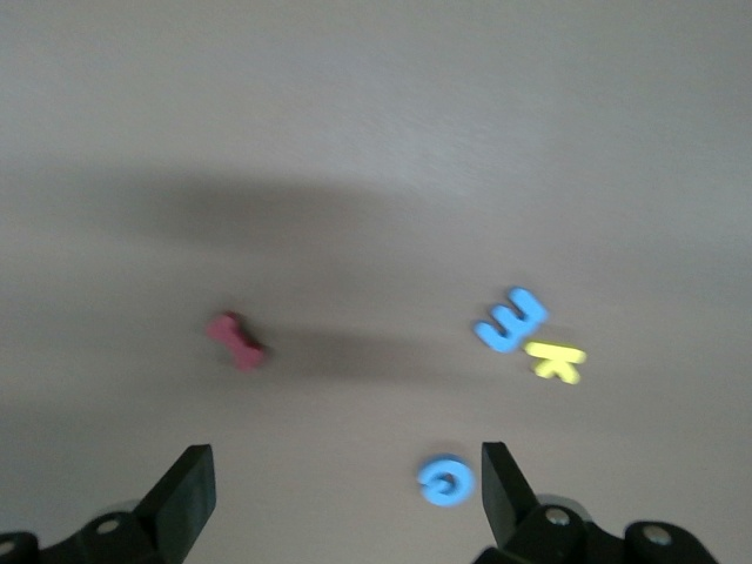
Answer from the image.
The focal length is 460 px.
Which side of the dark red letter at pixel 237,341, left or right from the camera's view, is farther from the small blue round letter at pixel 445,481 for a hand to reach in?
Left
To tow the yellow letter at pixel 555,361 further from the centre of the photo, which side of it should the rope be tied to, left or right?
Right
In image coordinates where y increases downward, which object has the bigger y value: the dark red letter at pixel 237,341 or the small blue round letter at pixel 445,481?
The small blue round letter
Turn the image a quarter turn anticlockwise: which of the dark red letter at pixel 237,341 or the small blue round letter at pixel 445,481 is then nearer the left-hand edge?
The dark red letter
